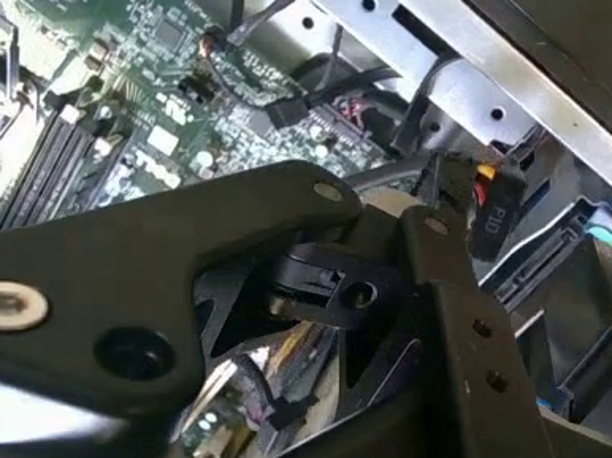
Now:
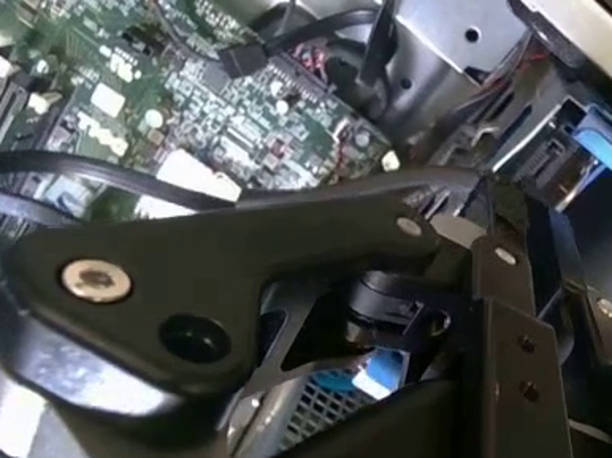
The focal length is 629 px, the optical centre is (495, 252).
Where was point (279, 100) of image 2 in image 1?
[319, 144]
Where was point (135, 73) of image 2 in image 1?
[188, 117]
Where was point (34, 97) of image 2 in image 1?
[99, 141]
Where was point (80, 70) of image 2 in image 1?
[138, 114]
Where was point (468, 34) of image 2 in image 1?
[494, 112]
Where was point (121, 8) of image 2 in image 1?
[176, 60]
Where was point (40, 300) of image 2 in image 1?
on the gripper
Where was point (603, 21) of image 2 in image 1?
[611, 146]
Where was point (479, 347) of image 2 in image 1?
on the gripper
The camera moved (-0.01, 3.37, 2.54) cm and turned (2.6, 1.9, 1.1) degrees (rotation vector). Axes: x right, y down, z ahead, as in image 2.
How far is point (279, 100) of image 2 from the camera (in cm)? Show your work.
In image 1: (319, 144)
Lens distortion: small
Corrected for the turn = (319, 144) rotated by (-2.6, -1.9, -1.1) degrees = (296, 176)
Disparity in y = 176 - 100 = 76 px
Pixels from centre = 176 - 252 = -76 px
Depth = (focal length × move down - pixels from centre × move ahead) / disparity = (629 × 3.37 - (-76) × 2.54) / 76 = (2119.73 - (-193.04)) / 76 = 2312.77 / 76 = 30.4 cm
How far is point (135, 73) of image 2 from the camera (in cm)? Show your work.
In image 1: (188, 117)
Lens distortion: small
Corrected for the turn = (188, 117) rotated by (-2.6, -1.9, -1.1) degrees = (162, 151)
Disparity in y = 151 - 73 = 78 px
Pixels from centre = 151 - 252 = -101 px
Depth = (focal length × move down - pixels from centre × move ahead) / disparity = (629 × 3.37 - (-101) × 2.54) / 78 = (2119.73 - (-256.54)) / 78 = 2376.27 / 78 = 30.5 cm
